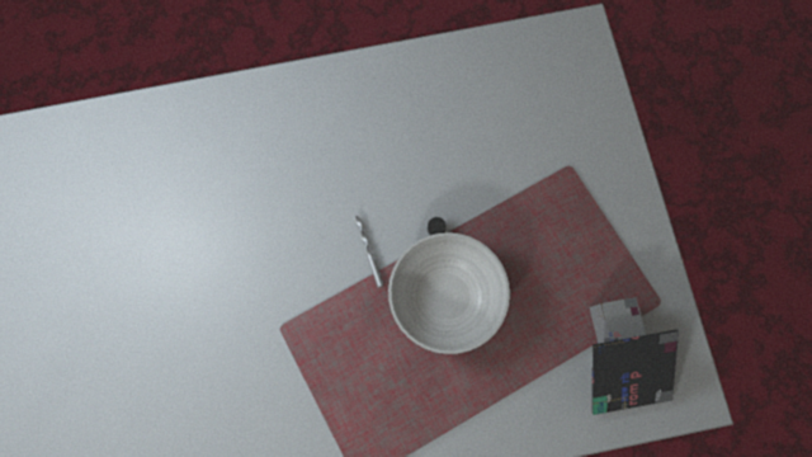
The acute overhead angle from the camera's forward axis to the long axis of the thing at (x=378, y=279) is 16 deg.
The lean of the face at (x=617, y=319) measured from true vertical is 90 deg.
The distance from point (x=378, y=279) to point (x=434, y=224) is 99 mm.
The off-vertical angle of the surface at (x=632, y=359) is 49 deg.
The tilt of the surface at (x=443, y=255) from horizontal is 46 deg.
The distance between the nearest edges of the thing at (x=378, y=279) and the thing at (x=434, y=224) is 75 mm.
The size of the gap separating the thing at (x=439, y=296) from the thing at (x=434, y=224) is 16 mm.
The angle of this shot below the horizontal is 77 deg.
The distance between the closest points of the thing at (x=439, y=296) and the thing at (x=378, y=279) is 26 mm.
